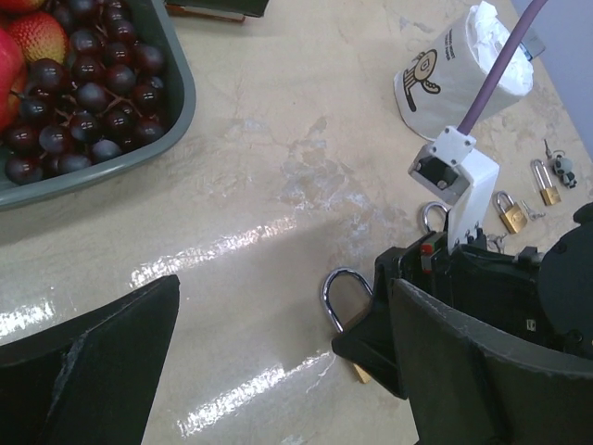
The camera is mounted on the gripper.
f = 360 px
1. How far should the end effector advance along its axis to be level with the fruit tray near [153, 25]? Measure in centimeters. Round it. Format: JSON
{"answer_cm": 22}
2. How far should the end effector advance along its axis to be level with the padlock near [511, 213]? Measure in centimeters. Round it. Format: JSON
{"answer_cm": 25}
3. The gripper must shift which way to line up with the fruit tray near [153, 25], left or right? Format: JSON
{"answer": "left"}
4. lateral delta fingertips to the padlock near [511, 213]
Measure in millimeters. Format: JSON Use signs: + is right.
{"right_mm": 294}
